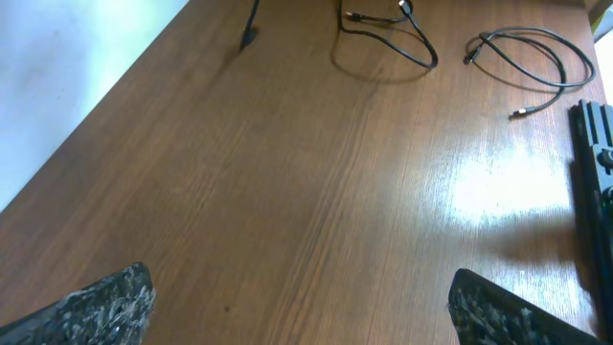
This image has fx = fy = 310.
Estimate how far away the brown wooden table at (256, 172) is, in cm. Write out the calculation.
Physical span ≈ 76.6 cm
Endpoints: (37, 172), (568, 172)
Span in the image = 568 − 37 = 531 px
Distance = focal length × physical span ÷ span in the image = 310 × 76.6 ÷ 531 = 44.7 cm
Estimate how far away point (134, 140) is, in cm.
46.3
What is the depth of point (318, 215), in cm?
41.2
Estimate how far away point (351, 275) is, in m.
0.374
